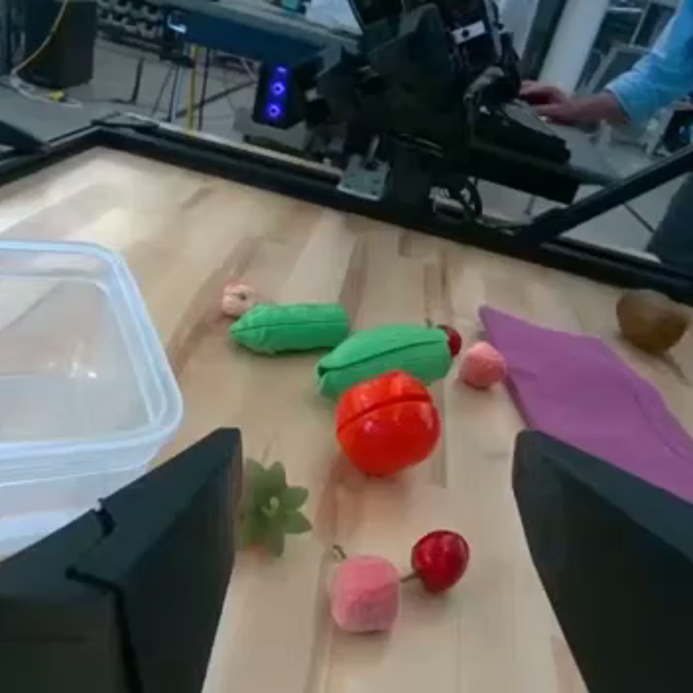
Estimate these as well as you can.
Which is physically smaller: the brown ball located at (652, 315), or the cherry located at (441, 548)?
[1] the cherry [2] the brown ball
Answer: 1
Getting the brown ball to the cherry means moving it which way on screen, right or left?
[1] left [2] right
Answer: 1
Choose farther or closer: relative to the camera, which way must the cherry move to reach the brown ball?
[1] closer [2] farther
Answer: 2
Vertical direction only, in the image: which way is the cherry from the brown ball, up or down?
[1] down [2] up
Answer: 1
